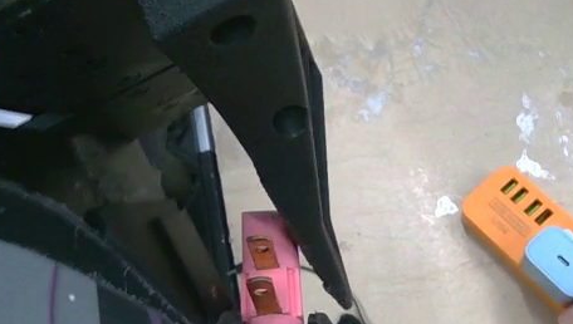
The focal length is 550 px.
Prompt: Could you estimate how far the point at <417, 148> is from the camera?
a) 850 millimeters b) 3023 millimeters c) 450 millimeters d) 1603 millimeters
Response: c) 450 millimeters

Prompt: Is distance camera to the point at <347, 81> smaller than 200 millimeters?
a) No b) Yes
Response: a) No

Prompt: The point at <395, 297>: more than 180 millimeters from the lens or not?
a) No b) Yes
Response: b) Yes

Prompt: Which object, the point at <96, 320> or the point at <39, 249>, has more distance to the camera?
a) the point at <39, 249> b) the point at <96, 320>
Response: b) the point at <96, 320>

Prompt: Depth reading at the point at <416, 1>?
a) 501 millimeters b) 1050 millimeters
Response: a) 501 millimeters

Prompt: Tell me how far into the scene the point at <393, 214> sits, measured from the camera.
a) 251 millimeters b) 436 millimeters c) 144 millimeters d) 760 millimeters
Response: b) 436 millimeters

